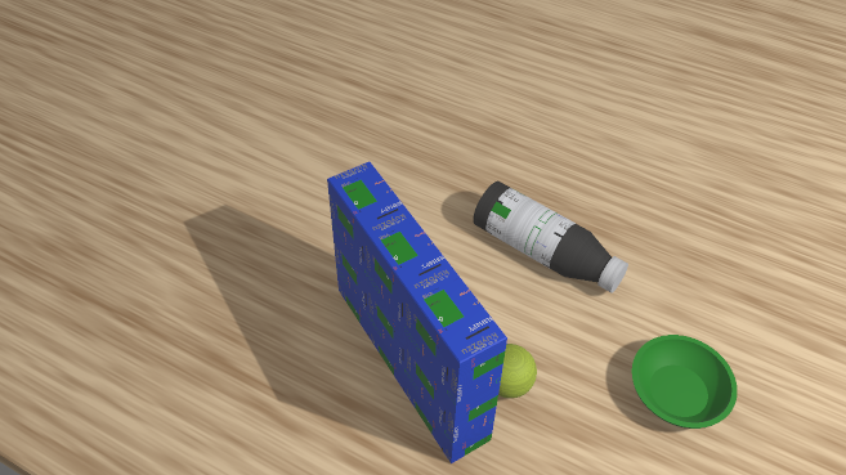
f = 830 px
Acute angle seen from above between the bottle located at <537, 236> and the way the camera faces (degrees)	53
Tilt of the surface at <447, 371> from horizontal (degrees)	90
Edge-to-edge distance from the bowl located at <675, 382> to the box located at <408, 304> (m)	0.119
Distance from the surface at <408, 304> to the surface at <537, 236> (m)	0.202
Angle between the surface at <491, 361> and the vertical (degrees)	0
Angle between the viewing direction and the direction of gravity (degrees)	39
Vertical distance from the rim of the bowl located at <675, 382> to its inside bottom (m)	0.018
